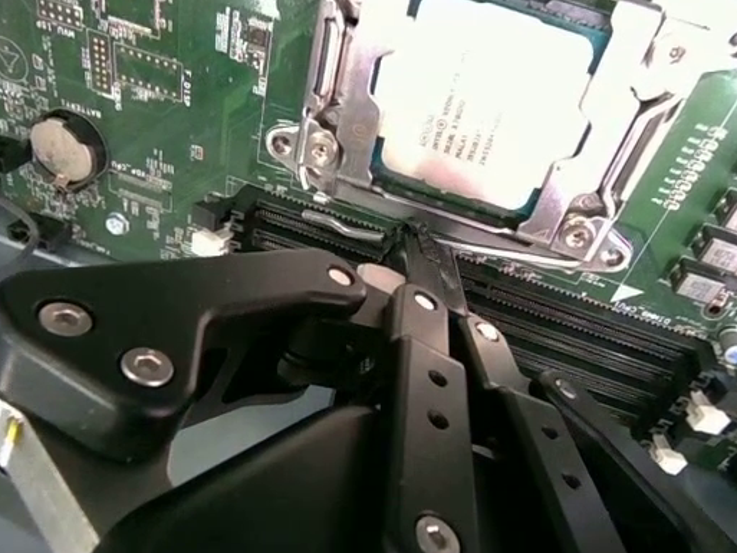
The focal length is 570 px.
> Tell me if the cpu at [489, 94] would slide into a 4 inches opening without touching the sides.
Yep.
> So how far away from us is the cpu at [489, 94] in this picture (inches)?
5.1 inches.
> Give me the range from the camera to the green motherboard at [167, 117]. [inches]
6.4 inches.
